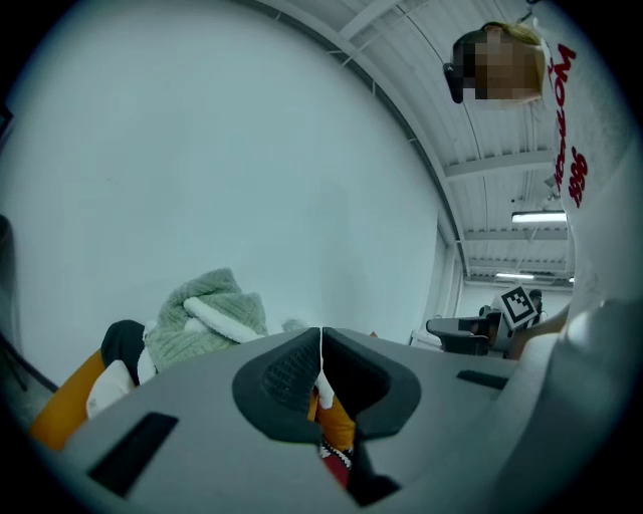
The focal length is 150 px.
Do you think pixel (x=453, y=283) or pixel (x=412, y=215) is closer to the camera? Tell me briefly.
Of pixel (x=453, y=283) and pixel (x=412, y=215), the shallower in depth is pixel (x=412, y=215).

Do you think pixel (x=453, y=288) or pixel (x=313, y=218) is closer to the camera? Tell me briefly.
Of pixel (x=453, y=288) and pixel (x=313, y=218), the shallower in depth is pixel (x=313, y=218).

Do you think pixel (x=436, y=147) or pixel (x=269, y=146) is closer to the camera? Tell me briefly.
Of pixel (x=436, y=147) and pixel (x=269, y=146), the shallower in depth is pixel (x=269, y=146).

